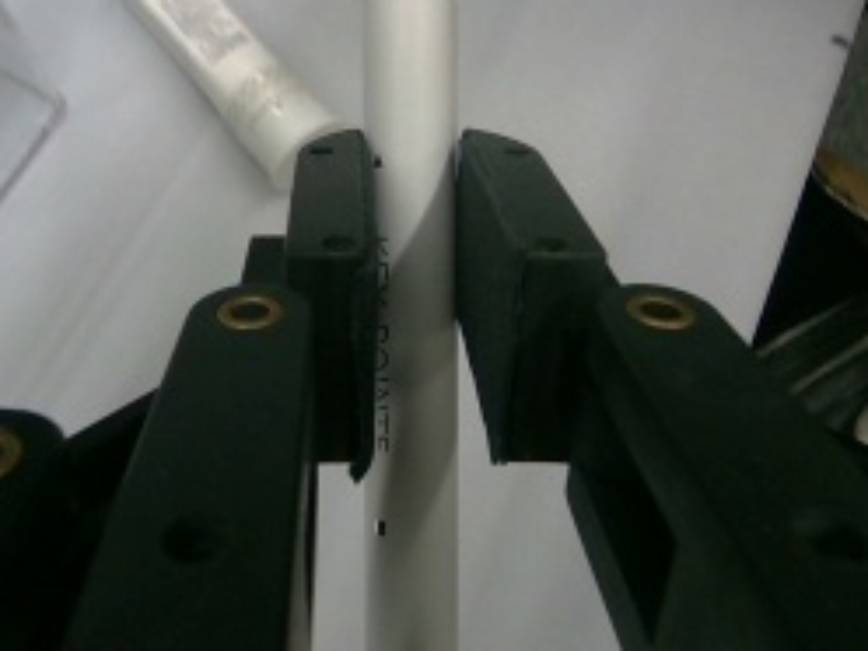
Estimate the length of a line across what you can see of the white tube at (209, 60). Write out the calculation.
Real size ~ 2.0 cm
Edges: (192, 77), (243, 29)
Size in pixels = sqrt((243 - 192)**2 + (77 - 29)**2) = 70 px
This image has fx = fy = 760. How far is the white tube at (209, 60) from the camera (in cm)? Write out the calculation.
Distance from the camera = focal length * real size / size in pixels = 760 * 2.0 / 70 = 21.7 cm
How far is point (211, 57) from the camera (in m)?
0.21
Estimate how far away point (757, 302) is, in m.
0.21
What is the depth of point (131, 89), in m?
0.23
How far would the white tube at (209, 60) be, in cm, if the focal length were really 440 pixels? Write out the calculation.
Distance from the camera = focal length * real size / size in pixels = 440 * 2.0 / 70 = 12.6 cm
